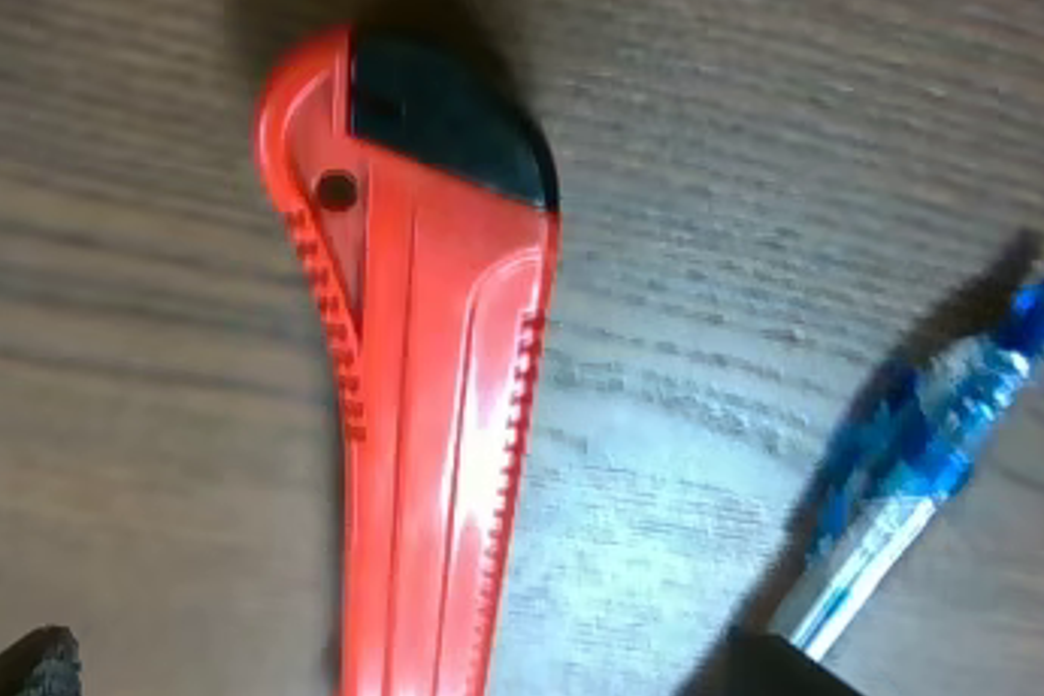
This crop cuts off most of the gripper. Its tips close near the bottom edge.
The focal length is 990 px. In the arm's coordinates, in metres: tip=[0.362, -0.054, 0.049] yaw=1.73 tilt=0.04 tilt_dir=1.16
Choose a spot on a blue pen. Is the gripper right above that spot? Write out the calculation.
Blue pen: at (906, 452)
Spot straight below the gripper: (398, 430)
Error right in the image ≈ 0.076 m
Error up in the image ≈ -0.009 m
Image right, in the arm's axes = (cos(yaw), sin(yaw)) = (cos(1.73), sin(1.73)) = (-0.159, 0.987)
Image up, in the arm's axes = (-sin(yaw), cos(yaw)) = (-0.987, -0.159)
Move = error right × image right + error up × image up = 0.076 × (-0.159, 0.987) + (-0.009) × (-0.987, -0.159) = (-0.003, 0.076) m
New position = tip + move = (0.362, -0.054) + (-0.003, 0.076) = (0.359, 0.022) m
Length of the move = √((-0.003)² + 0.076²) = 0.076 m
Lined up (within 0.02 m)? 0.076 ≥ 0.02, so no
